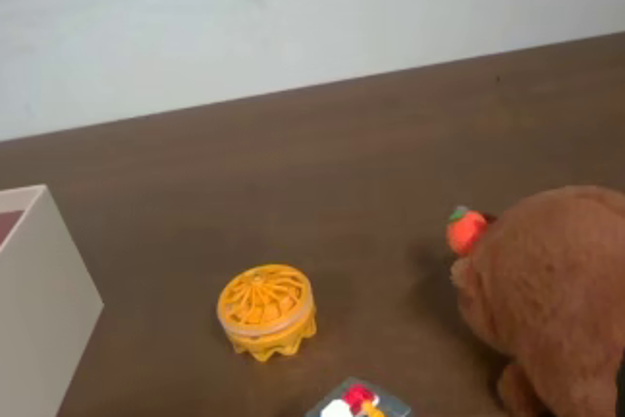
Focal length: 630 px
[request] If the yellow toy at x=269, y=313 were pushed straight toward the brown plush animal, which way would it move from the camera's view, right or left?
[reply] right
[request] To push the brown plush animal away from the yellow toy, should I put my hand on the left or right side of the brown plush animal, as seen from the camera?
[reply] left
